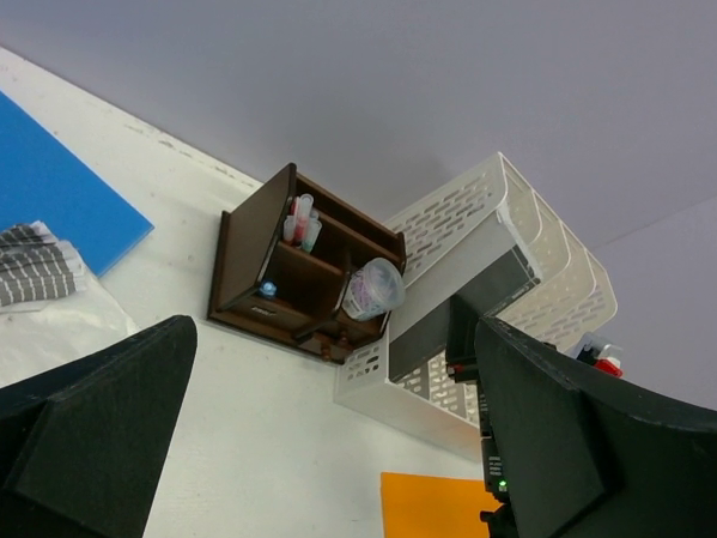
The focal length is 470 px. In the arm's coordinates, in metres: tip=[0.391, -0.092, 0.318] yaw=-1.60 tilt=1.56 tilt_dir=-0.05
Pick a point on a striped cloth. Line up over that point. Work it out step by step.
Striped cloth: at (20, 265)
Spot straight below the gripper: (27, 496)
Error right in the picture ≈ -0.073 m
Error up in the picture ≈ 0.140 m
Picture right, in the arm's axes = (cos(yaw), sin(yaw)) = (cos(-1.60), sin(-1.60)) = (-0.029, -1.000)
Picture up, in the arm's axes = (-sin(yaw), cos(yaw)) = (1.000, -0.029)
Move = error right · picture right + error up · picture up = -0.073 · (-0.029, -1.000) + 0.140 · (1.000, -0.029) = (0.142, 0.069) m
New position = tip + move = (0.391, -0.092) + (0.142, 0.069) = (0.533, -0.023) m
Length of the move = √(0.142² + 0.069²) = 0.158 m
Lined up before the move (within 0.02 m)? 0.158 ≥ 0.02, so no
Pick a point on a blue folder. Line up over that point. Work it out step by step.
Blue folder: at (23, 177)
Spot straight below the gripper: (27, 496)
Error right in the picture ≈ -0.103 m
Error up in the picture ≈ 0.242 m
Picture right, in the arm's axes = (cos(yaw), sin(yaw)) = (cos(-1.60), sin(-1.60)) = (-0.029, -1.000)
Picture up, in the arm's axes = (-sin(yaw), cos(yaw)) = (1.000, -0.029)
Move = error right · picture right + error up · picture up = -0.103 · (-0.029, -1.000) + 0.242 · (1.000, -0.029) = (0.245, 0.096) m
New position = tip + move = (0.391, -0.092) + (0.245, 0.096) = (0.636, 0.004) m
Length of the move = √(0.245² + 0.096²) = 0.263 m
Lined up before the move (within 0.02 m)? 0.263 ≥ 0.02, so no
